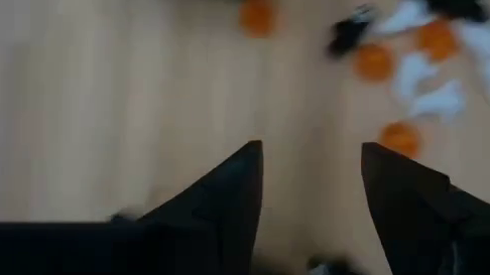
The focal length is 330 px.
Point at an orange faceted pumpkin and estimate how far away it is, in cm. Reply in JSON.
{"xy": [399, 135], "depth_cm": 19.0}
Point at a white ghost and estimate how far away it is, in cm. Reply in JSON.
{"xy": [442, 103], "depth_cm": 18.6}
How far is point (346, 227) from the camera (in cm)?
19.0
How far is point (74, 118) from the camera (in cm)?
21.4
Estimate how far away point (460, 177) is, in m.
0.19
